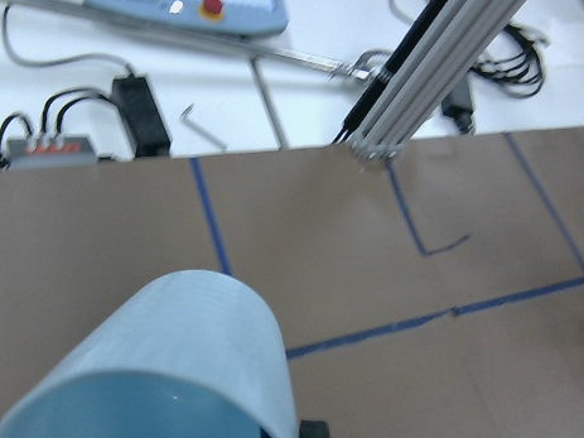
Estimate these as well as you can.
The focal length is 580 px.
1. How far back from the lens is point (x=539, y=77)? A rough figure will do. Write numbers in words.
One hundred thirteen centimetres
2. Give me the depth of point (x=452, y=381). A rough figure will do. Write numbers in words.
Sixty-two centimetres
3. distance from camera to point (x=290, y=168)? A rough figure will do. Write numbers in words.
Sixty-nine centimetres
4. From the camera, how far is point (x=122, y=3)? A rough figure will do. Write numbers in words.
Eighty centimetres
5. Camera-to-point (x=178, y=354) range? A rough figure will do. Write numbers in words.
Fourteen centimetres
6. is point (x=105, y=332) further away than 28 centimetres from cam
No
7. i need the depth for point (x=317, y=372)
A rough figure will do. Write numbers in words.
Fifty-seven centimetres
